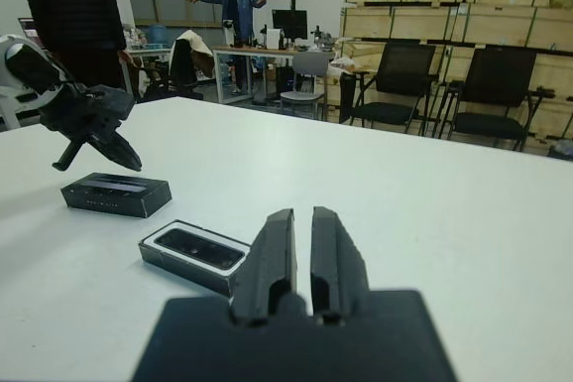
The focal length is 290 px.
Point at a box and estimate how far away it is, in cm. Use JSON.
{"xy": [100, 192], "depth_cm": 35.1}
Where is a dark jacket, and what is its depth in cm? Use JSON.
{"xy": [71, 4], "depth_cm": 137.9}
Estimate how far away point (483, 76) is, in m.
2.257
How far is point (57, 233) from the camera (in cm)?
32.6
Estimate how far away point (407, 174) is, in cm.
48.4
